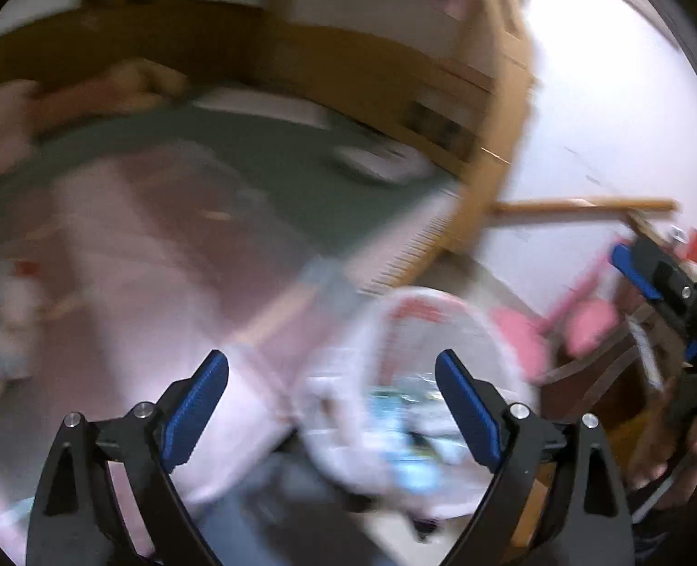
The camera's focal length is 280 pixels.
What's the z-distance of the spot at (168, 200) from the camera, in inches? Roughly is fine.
16 inches
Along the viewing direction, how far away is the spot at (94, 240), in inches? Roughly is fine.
12 inches
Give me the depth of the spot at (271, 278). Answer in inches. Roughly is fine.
15 inches
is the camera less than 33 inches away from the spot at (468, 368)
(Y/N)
Y
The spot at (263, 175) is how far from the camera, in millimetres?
572 millimetres
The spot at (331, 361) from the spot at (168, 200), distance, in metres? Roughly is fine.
0.40 metres
